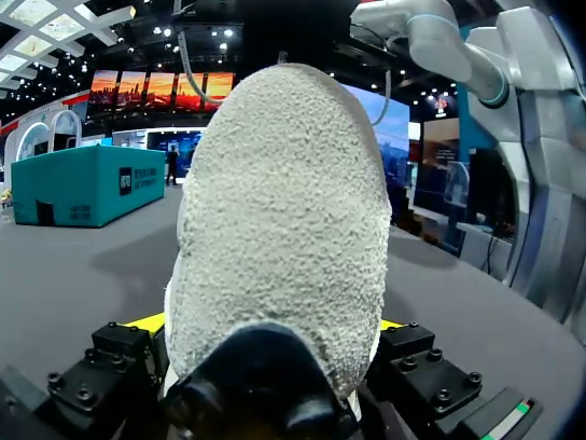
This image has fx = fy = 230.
Q: Roughly how far is pixel column 101, row 83 from pixel column 213, row 184 in the actual scene? No need to be exact.
A: The distance is about 7.3 meters.
Q: Roughly how far is pixel column 288, row 231 from pixel column 181, row 93 in the actual scene? No need to be exact.
A: The distance is about 6.4 meters.
Q: Roughly how far is pixel column 195, row 127 from pixel column 170, row 132 in the actual scene? No need to be exact.
A: The distance is about 0.7 meters.
